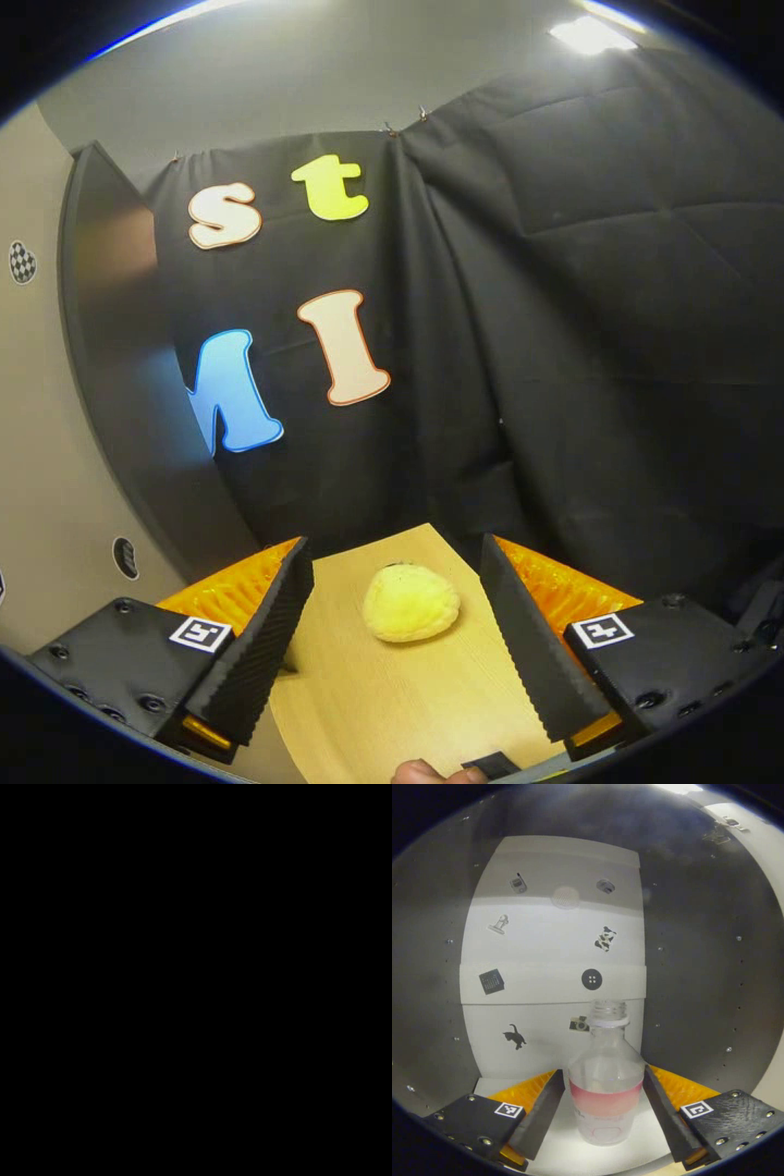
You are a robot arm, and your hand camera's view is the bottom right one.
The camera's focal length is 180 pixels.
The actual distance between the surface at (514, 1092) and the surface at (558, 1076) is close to 5.0 cm.
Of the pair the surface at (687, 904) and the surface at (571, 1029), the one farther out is the surface at (571, 1029).
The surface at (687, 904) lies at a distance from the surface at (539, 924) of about 26.1 cm.
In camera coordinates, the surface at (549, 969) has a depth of 29.7 cm.
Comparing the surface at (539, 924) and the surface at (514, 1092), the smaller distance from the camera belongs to the surface at (514, 1092).
